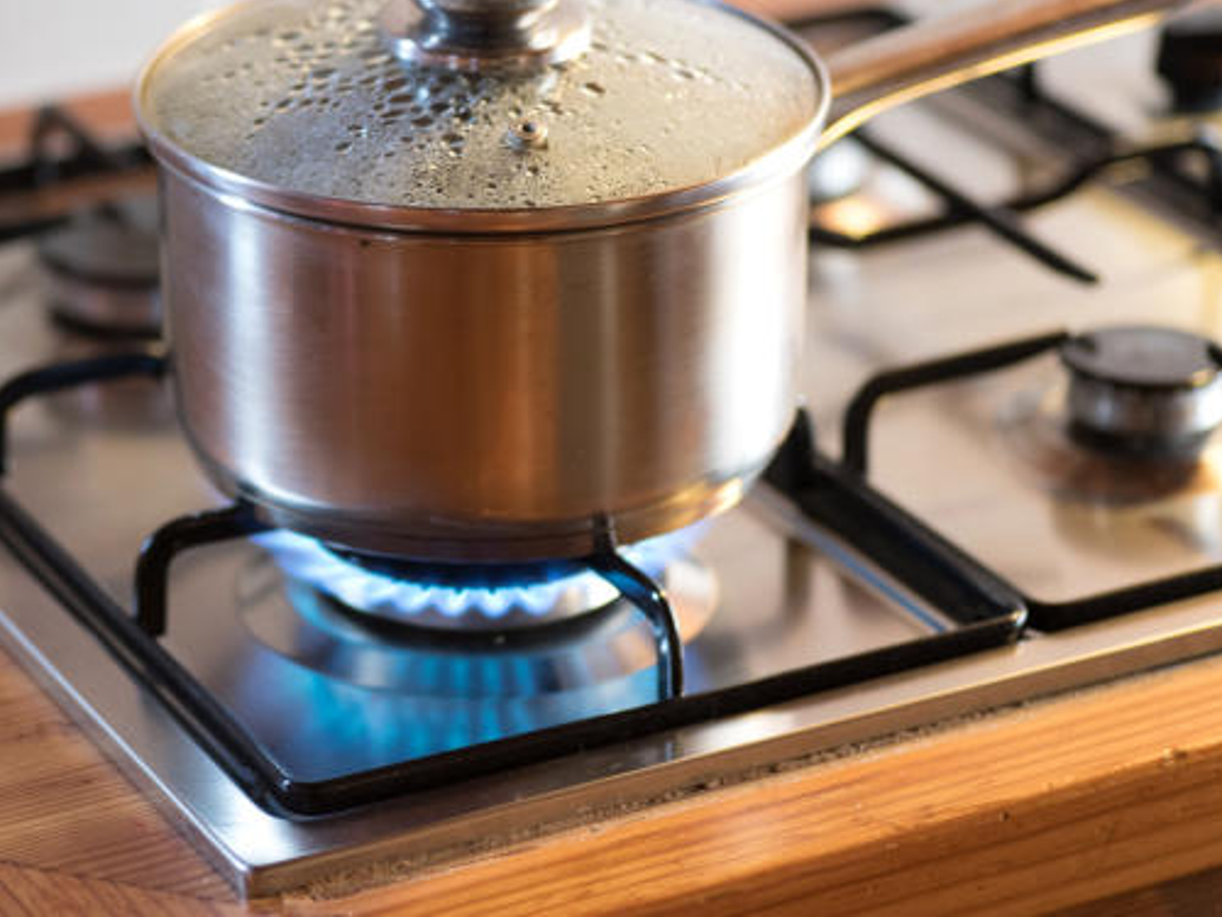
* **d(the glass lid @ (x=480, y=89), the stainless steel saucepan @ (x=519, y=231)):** 0.063 meters
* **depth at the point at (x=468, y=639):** 1.005 meters
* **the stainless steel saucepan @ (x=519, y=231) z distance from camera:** 0.890 meters
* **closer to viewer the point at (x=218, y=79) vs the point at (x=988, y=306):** the point at (x=218, y=79)
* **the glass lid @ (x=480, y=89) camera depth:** 0.942 meters
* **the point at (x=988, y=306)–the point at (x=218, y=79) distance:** 0.335 meters
